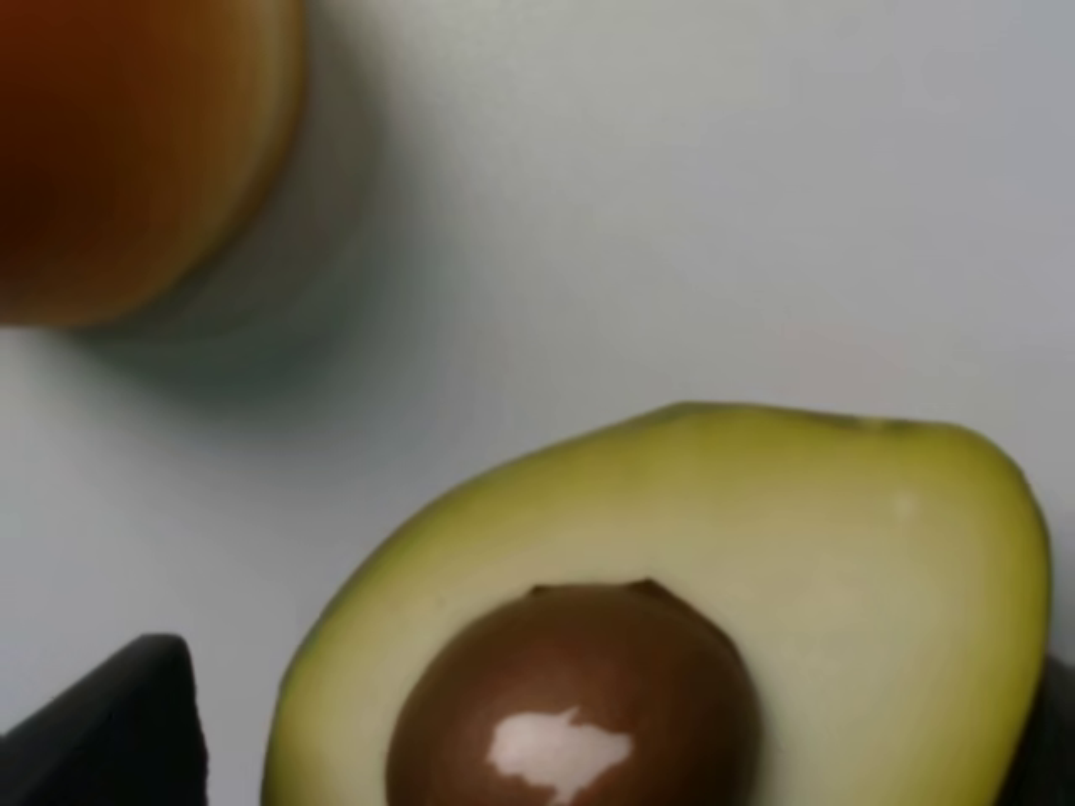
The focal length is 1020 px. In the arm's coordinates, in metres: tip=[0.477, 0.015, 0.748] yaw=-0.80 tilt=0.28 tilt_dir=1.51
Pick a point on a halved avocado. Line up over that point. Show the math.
Halved avocado: pixel (672, 605)
Where the gripper would land: (562, 659)
Gap right in the image ~ 0.013 m
Gap up in the image ~ 0.014 m
Image right, in the arm's axes = (cos(yaw), sin(yaw)) = (cos(-0.80), sin(-0.80)) = (0.697, -0.717)
Image up, in the arm's axes = (-sin(yaw), cos(yaw)) = (0.717, 0.697)
Move = gap right * image right + gap up * image up = 0.013 * (0.697, -0.717) + 0.014 * (0.717, 0.697) = (0.019, 0.000) m
Target = tip + move = (0.477, 0.015) + (0.019, 0.000) = (0.496, 0.015) m
Distance to move = sqrt(0.019**2 + 0.000**2) = 0.019 m
Lined up to begin with (within 0.02 m)? 0.019 < 0.02, so yes
